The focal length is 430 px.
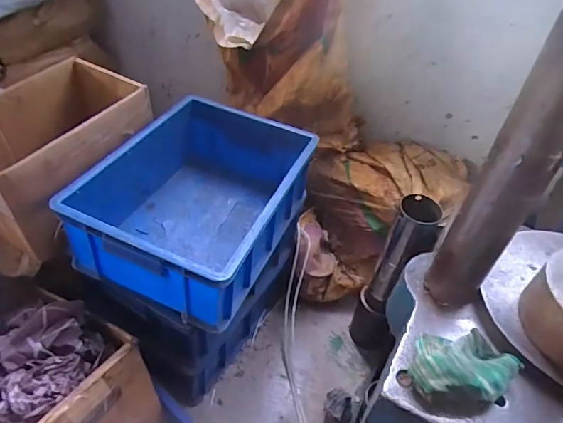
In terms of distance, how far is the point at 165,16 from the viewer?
52.69 inches

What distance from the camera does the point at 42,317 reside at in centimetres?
68.1

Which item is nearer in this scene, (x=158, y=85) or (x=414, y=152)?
(x=414, y=152)

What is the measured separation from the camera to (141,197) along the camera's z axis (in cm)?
84.0

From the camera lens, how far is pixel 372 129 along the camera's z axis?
115.6cm

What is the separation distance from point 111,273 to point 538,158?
1.982ft

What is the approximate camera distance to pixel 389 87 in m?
1.106

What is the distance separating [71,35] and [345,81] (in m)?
0.835

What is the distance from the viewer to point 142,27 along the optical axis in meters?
1.388

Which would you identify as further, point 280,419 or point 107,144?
point 280,419

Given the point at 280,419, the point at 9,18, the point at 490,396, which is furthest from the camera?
the point at 9,18

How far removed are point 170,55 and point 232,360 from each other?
0.986m

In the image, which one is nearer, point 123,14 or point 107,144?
point 107,144

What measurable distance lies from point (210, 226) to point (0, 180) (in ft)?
1.158

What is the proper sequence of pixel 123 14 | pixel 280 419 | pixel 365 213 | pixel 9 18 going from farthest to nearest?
1. pixel 123 14
2. pixel 9 18
3. pixel 365 213
4. pixel 280 419

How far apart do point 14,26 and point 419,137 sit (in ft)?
3.765

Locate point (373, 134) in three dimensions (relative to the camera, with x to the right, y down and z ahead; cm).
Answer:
(24.7, -20.7, 116.0)

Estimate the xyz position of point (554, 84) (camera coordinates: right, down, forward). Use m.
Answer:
(0.236, -0.109, 0.374)

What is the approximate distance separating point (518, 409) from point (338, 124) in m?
0.770

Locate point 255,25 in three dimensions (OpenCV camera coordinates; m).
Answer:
(-0.061, -0.435, 1.014)

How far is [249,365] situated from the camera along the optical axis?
95.8 centimetres

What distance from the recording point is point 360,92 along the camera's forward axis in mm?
1121

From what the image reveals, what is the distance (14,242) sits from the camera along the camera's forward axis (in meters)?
0.776
